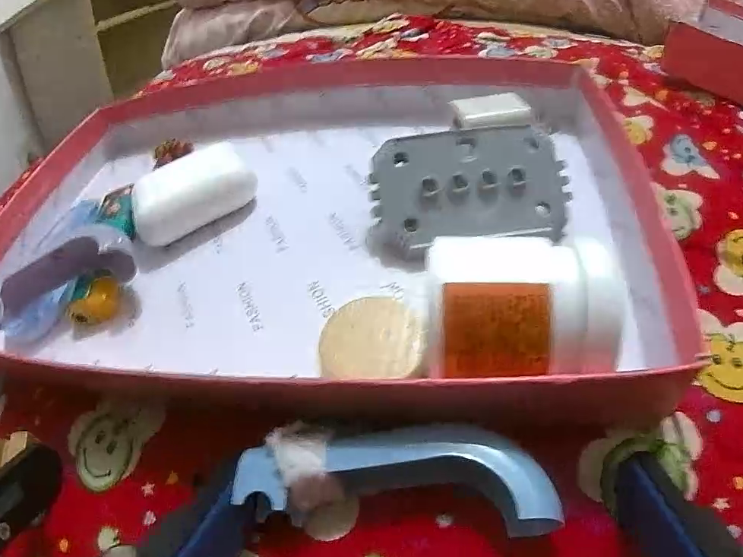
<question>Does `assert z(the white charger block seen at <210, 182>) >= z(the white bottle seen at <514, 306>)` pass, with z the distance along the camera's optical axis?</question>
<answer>yes</answer>
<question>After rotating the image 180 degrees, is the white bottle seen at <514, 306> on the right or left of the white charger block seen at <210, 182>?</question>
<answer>left</answer>
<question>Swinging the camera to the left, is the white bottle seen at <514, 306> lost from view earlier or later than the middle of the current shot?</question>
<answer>earlier</answer>
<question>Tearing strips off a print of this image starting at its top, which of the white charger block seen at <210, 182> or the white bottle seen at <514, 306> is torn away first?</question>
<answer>the white charger block</answer>
